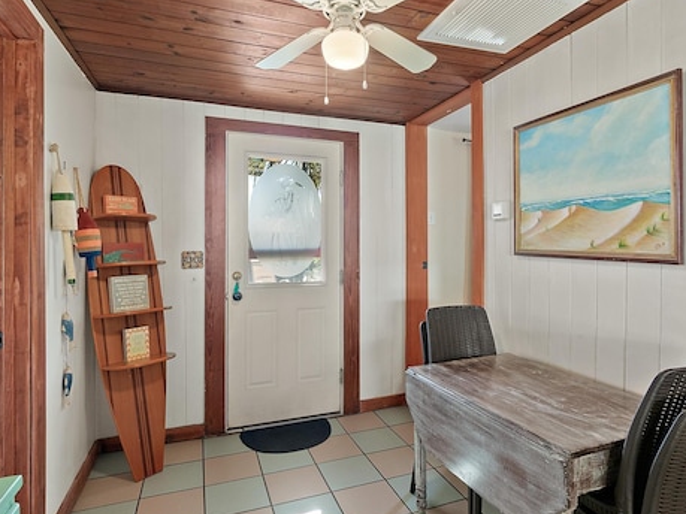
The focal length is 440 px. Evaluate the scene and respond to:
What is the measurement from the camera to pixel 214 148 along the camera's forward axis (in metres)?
3.17

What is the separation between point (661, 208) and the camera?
1611mm

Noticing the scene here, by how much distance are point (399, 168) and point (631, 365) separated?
7.64 ft

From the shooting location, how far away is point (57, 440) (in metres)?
2.15

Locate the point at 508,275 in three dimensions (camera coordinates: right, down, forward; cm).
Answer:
(95, 11, 246)

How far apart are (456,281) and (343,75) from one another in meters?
1.98

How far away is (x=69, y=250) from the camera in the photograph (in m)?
2.26

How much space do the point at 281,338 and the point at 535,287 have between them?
189 cm

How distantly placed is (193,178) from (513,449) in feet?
8.58

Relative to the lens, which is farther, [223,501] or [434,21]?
[223,501]

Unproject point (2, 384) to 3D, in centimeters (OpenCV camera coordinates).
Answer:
(-130, 49, 179)

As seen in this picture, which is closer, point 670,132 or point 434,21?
point 670,132

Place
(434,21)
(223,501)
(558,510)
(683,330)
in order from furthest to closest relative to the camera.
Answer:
(223,501) > (434,21) > (683,330) > (558,510)

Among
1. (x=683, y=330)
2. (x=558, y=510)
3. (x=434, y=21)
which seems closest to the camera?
(x=558, y=510)

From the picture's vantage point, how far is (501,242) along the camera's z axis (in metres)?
2.52

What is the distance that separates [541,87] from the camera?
2.20 m

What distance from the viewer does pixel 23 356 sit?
1.82 metres

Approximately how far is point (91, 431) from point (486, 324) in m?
2.50

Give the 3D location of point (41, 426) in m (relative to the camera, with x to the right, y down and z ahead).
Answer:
(-1.22, 0.69, 1.90)

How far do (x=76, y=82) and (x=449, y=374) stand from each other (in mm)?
2464

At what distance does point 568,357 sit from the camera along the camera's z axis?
2054 millimetres

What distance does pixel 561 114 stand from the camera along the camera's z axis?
81.0 inches

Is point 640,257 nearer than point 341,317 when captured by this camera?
Yes
